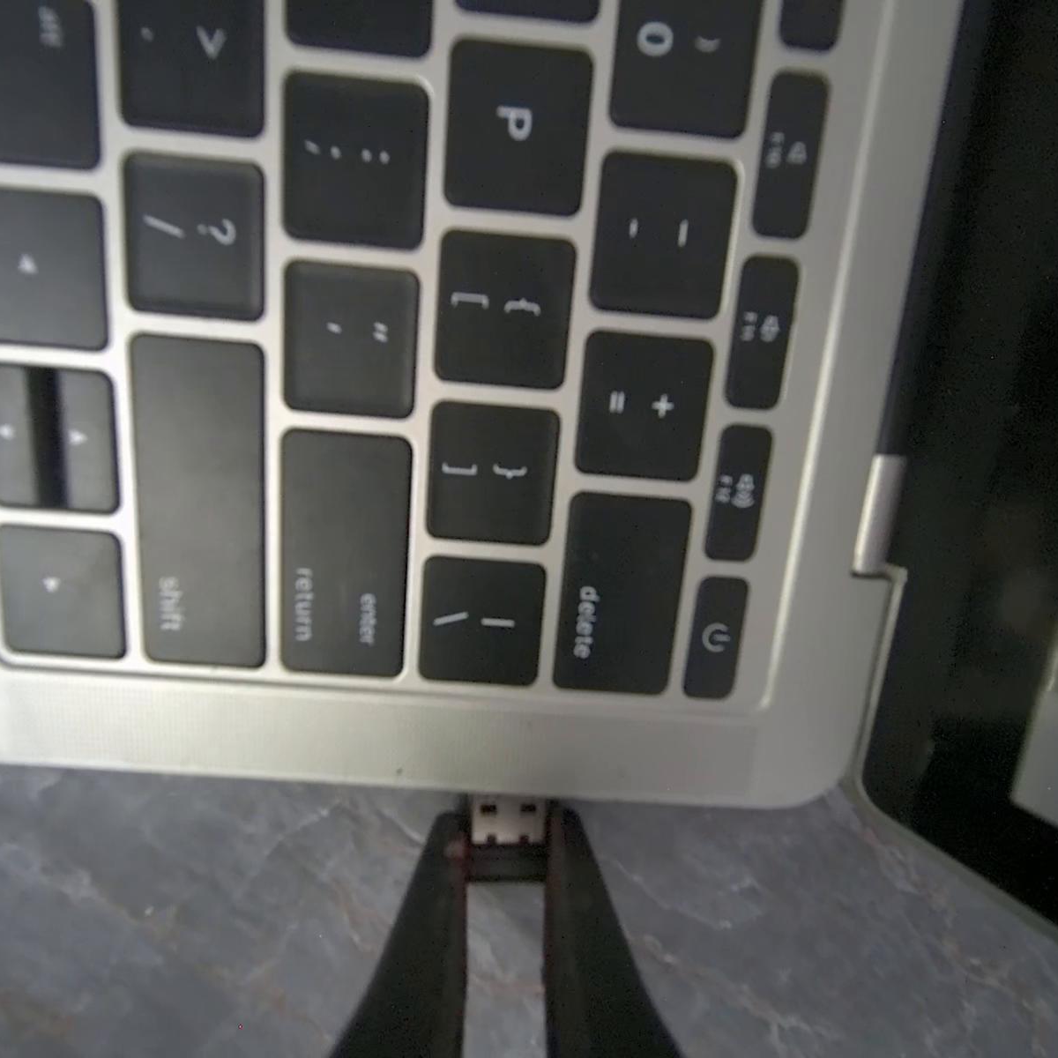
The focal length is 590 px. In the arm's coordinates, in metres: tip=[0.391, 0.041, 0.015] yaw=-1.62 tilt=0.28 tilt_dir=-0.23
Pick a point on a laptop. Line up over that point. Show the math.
Laptop: pixel (451, 394)
Going straight down, the gripper lands at: (498, 852)
Error right in the picture ≈ -0.007 m
Error up in the picture ≈ 0.068 m
Picture right, in the arm's axes = (cos(yaw), sin(yaw)) = (cos(-1.62), sin(-1.62)) = (-0.049, -0.999)
Picture up, in the arm's axes = (-sin(yaw), cos(yaw)) = (0.999, -0.049)
Move = error right × picture right + error up × picture up = -0.007 × (-0.049, -0.999) + 0.068 × (0.999, -0.049) = (0.068, 0.004) m
Goal = tip + move = (0.391, 0.041) + (0.068, 0.004) = (0.459, 0.045) m
Distance to move = √(0.068² + 0.004²) = 0.068 m
Lined up to begin with (within 0.02 m)? 0.068 ≥ 0.02, so no
